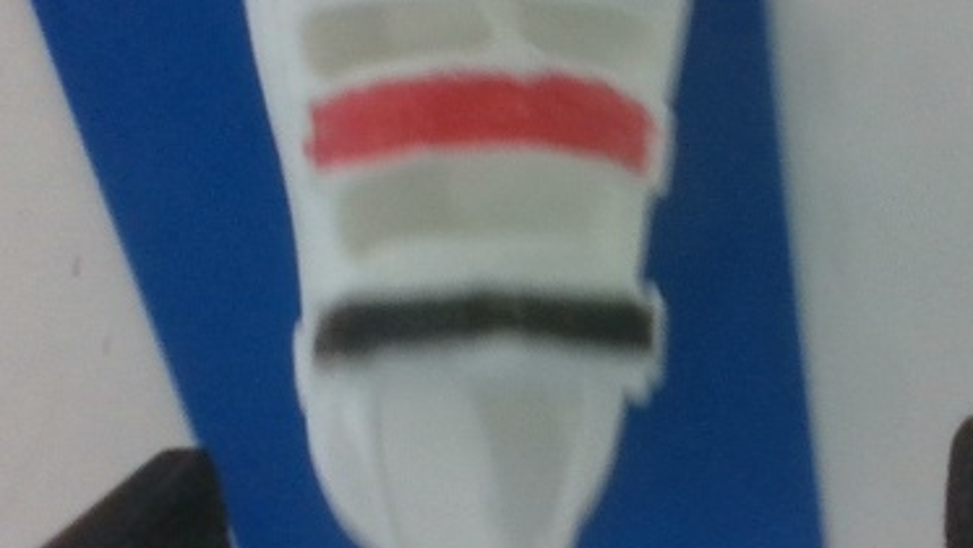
1. My fingers need to get to the shoe seen at column 481, row 168. Left or right, up or down, forward or back, by how much each? Reply in plain English.
1.3 cm left, 3.3 cm up and 1.1 cm forward in the gripper frame.
